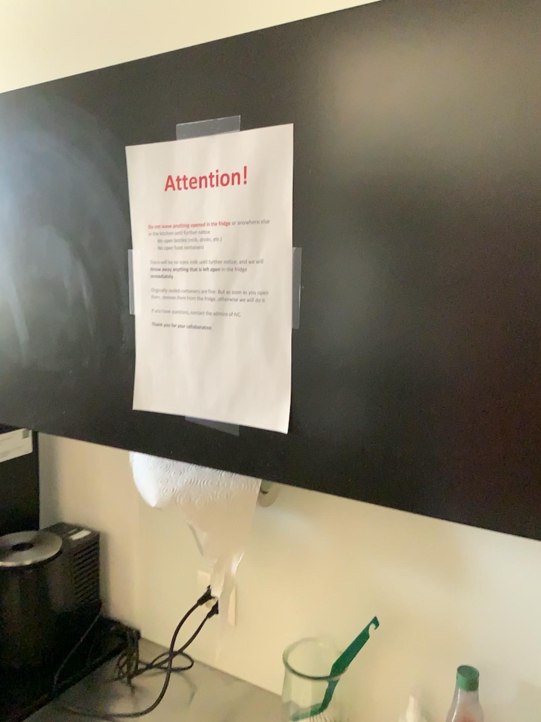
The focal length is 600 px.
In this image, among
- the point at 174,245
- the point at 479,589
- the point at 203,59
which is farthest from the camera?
the point at 479,589

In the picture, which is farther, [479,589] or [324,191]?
[479,589]

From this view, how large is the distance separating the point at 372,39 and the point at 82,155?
38cm

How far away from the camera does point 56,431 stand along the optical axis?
2.64 feet

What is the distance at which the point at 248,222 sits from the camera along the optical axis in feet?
1.96

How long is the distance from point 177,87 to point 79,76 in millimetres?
193

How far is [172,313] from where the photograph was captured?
0.67 metres

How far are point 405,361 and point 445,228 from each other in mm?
117

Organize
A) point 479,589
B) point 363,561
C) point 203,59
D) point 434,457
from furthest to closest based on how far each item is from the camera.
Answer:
1. point 363,561
2. point 479,589
3. point 203,59
4. point 434,457

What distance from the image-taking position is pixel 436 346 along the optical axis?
51 centimetres

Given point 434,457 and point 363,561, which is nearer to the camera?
point 434,457

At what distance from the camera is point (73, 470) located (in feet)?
4.38

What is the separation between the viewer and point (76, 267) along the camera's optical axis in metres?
0.74

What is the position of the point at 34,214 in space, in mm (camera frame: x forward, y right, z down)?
(776, -303, -178)

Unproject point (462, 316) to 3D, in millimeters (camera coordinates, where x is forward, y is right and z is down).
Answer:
(496, 159, -31)

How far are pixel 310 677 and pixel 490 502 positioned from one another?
27.6 inches

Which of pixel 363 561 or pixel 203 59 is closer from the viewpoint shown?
pixel 203 59

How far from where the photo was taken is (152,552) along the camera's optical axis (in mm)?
1239

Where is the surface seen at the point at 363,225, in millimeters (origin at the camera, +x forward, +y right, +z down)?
(533, 83, -113)

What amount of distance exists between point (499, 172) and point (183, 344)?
362 millimetres

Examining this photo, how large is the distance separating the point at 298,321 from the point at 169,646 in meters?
0.88

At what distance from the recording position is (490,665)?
0.88 metres

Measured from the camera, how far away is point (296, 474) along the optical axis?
1.99 feet
